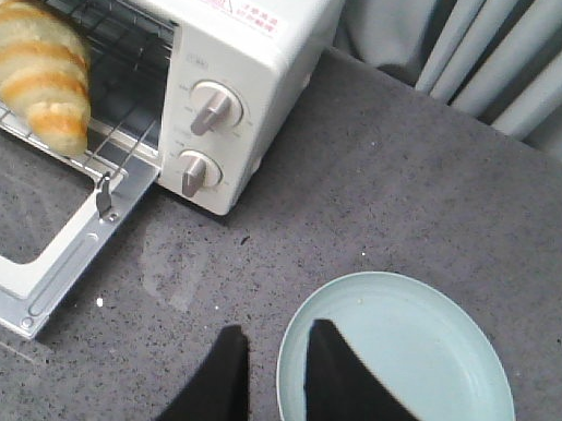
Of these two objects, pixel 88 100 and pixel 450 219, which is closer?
pixel 88 100

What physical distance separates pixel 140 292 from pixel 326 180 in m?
0.220

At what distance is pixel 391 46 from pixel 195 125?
15.54 inches

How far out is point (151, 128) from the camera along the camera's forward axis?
460 millimetres

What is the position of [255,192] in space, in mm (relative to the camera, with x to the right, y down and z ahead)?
(-24, -17, 514)

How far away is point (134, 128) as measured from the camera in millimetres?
457

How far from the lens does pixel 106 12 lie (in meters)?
0.519

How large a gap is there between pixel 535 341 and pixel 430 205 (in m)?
0.165

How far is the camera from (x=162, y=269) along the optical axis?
0.446 m

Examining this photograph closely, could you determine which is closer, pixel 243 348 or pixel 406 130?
pixel 243 348

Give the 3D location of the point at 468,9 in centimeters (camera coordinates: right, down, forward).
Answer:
(19.4, -20.8, 55.8)

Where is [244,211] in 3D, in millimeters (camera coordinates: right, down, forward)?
(-34, 1, 499)

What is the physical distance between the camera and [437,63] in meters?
0.621

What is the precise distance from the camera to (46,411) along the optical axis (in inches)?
14.51

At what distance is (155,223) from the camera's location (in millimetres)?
467

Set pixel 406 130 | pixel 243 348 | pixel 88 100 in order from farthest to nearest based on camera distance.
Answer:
pixel 406 130 → pixel 88 100 → pixel 243 348

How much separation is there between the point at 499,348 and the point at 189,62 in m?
0.376

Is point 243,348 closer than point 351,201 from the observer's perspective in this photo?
Yes

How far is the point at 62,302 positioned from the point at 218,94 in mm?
206

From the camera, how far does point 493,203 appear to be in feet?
1.947

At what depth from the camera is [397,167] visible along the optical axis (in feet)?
1.912

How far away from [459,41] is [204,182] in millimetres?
353

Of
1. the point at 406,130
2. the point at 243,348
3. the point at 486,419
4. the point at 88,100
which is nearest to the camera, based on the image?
the point at 243,348
